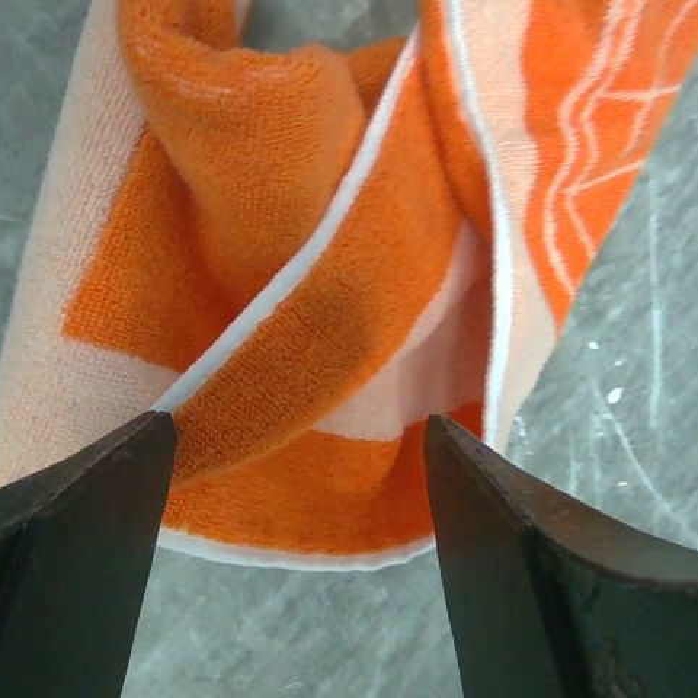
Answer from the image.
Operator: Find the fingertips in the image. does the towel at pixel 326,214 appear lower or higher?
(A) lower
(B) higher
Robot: B
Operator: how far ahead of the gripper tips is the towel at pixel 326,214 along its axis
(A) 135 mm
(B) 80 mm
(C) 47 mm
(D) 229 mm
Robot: C
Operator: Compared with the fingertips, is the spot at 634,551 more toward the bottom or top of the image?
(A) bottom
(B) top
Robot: A
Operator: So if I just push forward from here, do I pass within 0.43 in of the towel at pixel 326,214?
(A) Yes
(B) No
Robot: B
